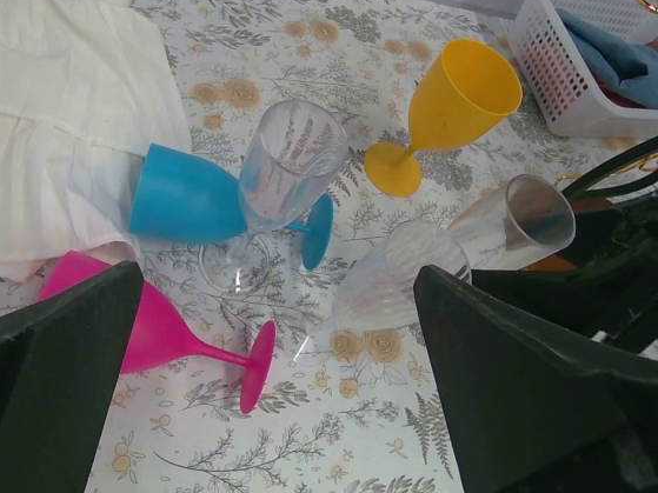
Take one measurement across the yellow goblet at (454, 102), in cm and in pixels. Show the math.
Real size ~ 18.2 cm
Edge pixels: (374, 183), (501, 56)
Size in the image = sqrt((501 - 374)**2 + (183 - 56)**2) = 180 px
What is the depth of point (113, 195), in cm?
41.0
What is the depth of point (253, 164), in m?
0.265
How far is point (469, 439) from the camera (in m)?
0.108
